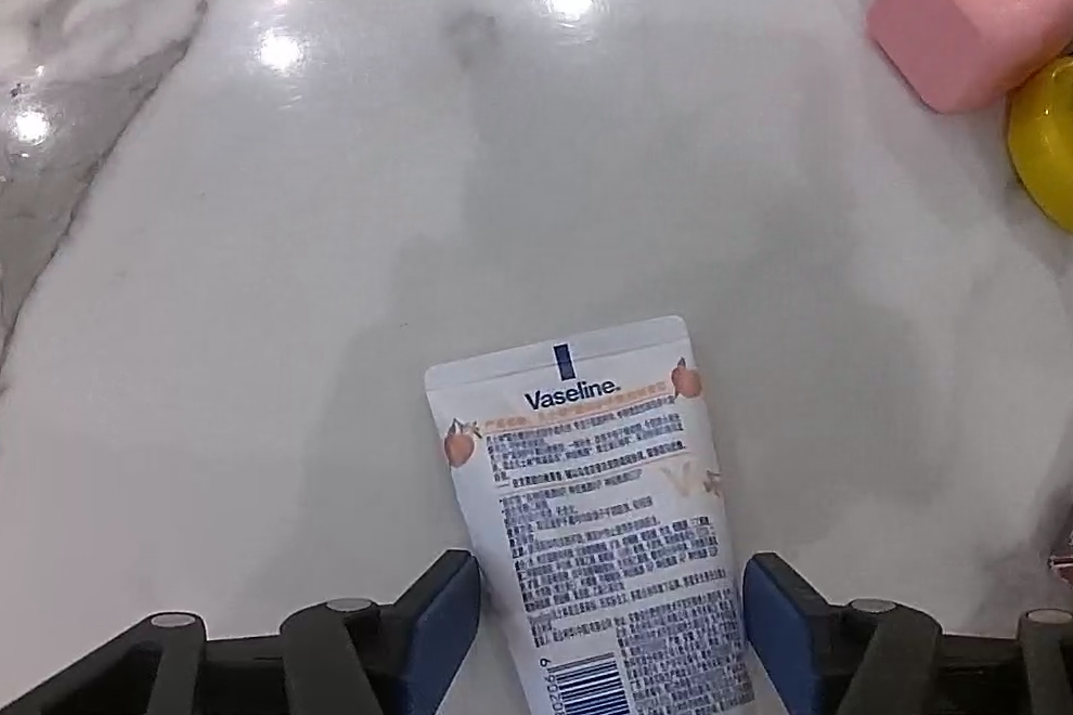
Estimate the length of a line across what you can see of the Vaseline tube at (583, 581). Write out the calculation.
True size ≈ 4.4 cm
Edge pixels: (495, 600), (733, 549)
Size in pixels = √((733 − 495)² + (600 − 549)²) = 243 px
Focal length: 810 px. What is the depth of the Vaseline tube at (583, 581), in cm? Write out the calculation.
Distance = focal length × true size ÷ size in pixels = 810 × 4.4 ÷ 243 = 14.7 cm
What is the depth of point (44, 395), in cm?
16.1
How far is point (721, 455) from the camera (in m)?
0.175
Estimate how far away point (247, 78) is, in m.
0.184
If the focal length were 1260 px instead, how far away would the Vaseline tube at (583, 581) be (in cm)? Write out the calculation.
Distance = focal length × true size ÷ size in pixels = 1260 × 4.4 ÷ 243 = 22.8 cm
